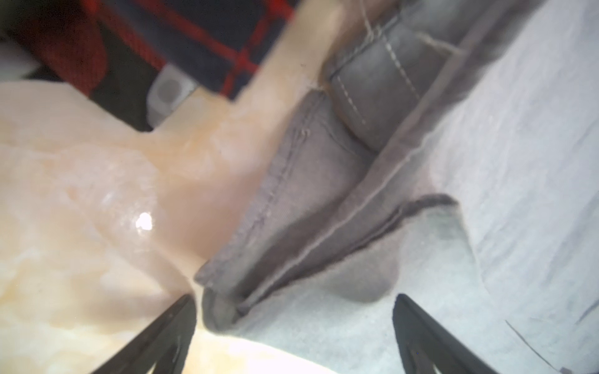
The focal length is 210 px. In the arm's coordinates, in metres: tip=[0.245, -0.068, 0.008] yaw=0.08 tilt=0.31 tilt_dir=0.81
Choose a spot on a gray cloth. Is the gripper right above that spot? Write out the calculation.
Gray cloth: at (498, 268)
Spot straight below the gripper: (287, 299)
Gap right in the image ≈ 0.128 m
Gap up in the image ≈ -0.002 m
Image right, in the arm's axes = (cos(yaw), sin(yaw)) = (cos(0.08), sin(0.08)) = (0.997, 0.080)
Image up, in the arm's axes = (-sin(yaw), cos(yaw)) = (-0.080, 0.997)
Move = gap right × image right + gap up × image up = 0.128 × (0.997, 0.080) + (-0.002) × (-0.080, 0.997) = (0.128, 0.008) m
Goal = tip + move = (0.245, -0.068) + (0.128, 0.008) = (0.373, -0.060) m
Distance to move = √(0.128² + 0.008²) = 0.128 m
Lined up (within 0.02 m)? 0.128 ≥ 0.02, so no
